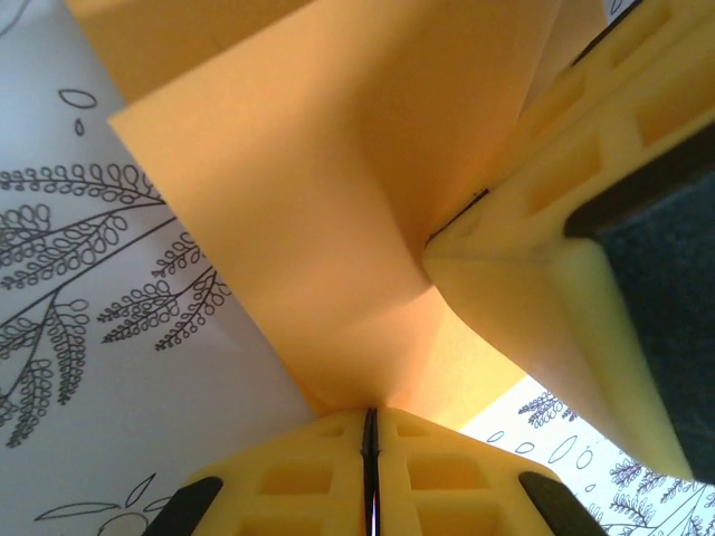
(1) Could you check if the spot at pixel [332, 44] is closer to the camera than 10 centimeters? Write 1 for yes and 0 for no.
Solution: 1
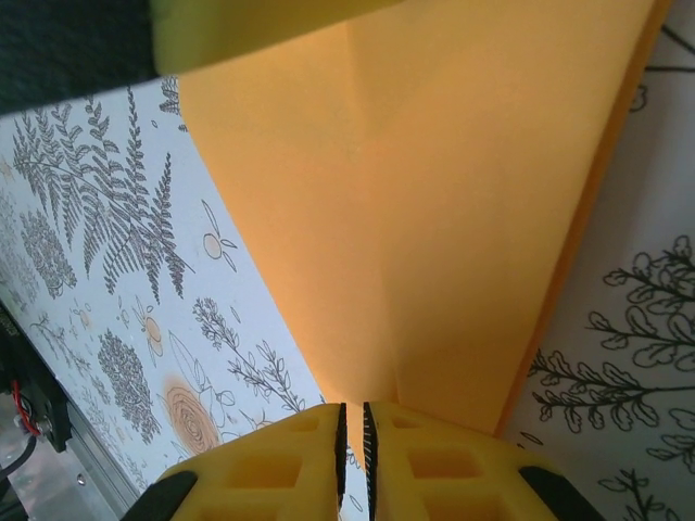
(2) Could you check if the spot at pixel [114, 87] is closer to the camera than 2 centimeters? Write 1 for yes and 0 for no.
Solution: 0
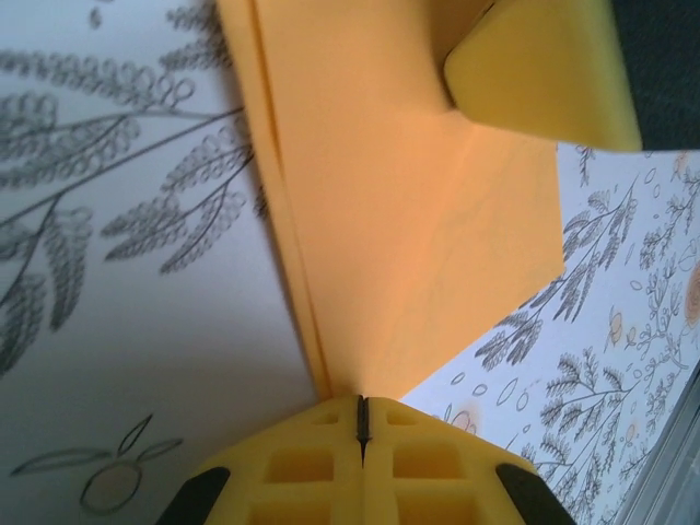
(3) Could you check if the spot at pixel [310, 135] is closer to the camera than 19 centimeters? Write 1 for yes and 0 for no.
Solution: 1
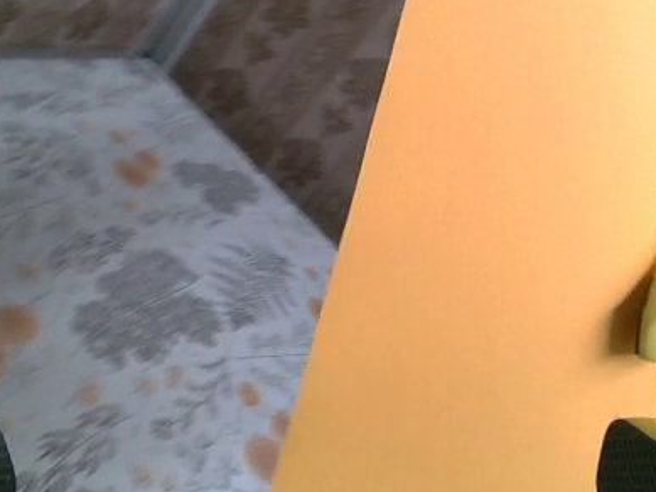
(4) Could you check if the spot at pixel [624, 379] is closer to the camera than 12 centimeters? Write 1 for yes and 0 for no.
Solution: 0
